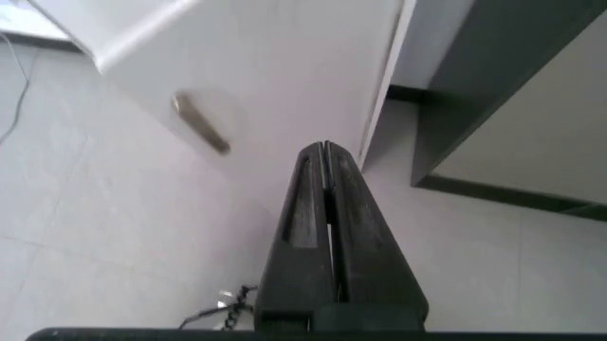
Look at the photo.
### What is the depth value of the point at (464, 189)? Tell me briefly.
The distance between the lens and the point at (464, 189) is 38.3 inches.

